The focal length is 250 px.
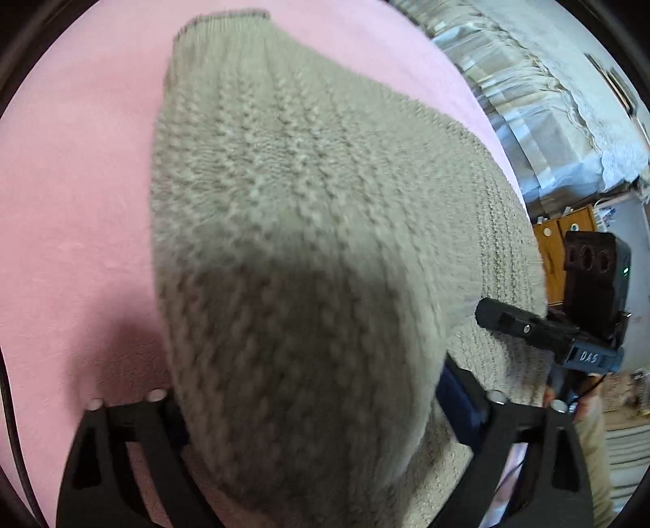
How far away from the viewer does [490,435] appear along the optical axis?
44 mm

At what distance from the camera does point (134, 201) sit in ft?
0.264

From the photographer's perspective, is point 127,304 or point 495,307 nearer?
point 127,304

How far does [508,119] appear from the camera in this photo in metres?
0.623

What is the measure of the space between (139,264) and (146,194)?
31 millimetres

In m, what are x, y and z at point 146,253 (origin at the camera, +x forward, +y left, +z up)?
(0.082, 0.071, 0.009)

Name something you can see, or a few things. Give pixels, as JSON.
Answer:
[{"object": "wooden cabinet", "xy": [557, 240]}, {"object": "beige knit sweater", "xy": [293, 228]}]

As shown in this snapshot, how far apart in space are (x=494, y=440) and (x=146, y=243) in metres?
0.133

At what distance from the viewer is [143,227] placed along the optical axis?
3.22 inches

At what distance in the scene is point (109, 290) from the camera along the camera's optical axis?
7.1cm

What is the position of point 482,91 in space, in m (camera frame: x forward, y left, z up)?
(0.657, -0.647, 0.748)

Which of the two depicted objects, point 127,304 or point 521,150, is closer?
point 127,304

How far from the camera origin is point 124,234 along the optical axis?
0.252ft

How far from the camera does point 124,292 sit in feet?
0.244

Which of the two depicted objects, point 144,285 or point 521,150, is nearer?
point 144,285

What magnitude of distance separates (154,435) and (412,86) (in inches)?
13.58

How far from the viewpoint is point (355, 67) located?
0.575 ft

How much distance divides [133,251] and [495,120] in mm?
1135
